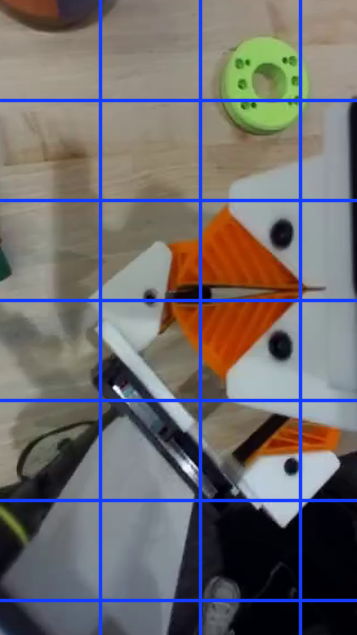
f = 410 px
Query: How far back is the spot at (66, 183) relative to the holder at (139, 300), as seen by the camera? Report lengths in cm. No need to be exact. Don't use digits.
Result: fifteen centimetres
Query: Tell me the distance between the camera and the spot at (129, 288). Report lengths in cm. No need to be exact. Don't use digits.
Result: twenty-two centimetres
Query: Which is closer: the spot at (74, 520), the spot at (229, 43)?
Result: the spot at (74, 520)
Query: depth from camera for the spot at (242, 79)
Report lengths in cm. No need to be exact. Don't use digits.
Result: thirty-eight centimetres
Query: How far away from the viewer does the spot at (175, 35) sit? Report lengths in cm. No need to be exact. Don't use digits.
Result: thirty-eight centimetres
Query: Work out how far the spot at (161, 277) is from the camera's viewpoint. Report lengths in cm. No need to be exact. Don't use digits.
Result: twenty-two centimetres
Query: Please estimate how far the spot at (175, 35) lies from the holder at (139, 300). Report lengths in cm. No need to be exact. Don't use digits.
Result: thirty-one centimetres
